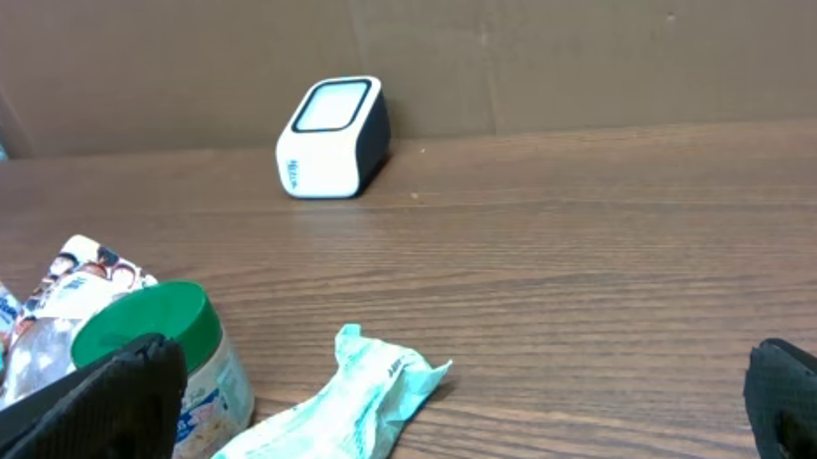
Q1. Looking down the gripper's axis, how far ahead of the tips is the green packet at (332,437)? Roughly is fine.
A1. 5 inches.

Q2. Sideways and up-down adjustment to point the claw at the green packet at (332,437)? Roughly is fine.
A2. Left 3 inches and down 7 inches.

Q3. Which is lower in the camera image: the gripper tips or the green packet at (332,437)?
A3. The green packet at (332,437).

